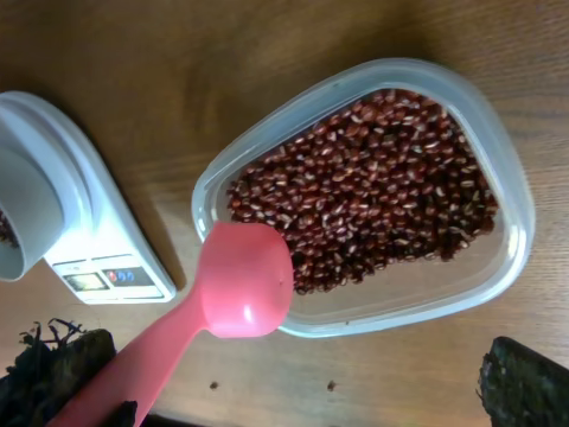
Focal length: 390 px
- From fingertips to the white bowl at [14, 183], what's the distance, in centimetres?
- 30.2 centimetres in a straight line.
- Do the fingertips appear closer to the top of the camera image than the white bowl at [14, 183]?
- No.
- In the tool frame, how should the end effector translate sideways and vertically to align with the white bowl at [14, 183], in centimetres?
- The gripper should go 22.3 centimetres to the left and 2.9 centimetres down.
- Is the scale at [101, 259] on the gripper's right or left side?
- My answer: left.
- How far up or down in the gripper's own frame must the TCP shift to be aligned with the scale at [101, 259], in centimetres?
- The up/down offset of the scale at [101, 259] from the tool axis, in the gripper's own frame, is 12.4 centimetres down.
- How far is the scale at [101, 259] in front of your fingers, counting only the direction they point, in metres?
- It's 0.246 metres.
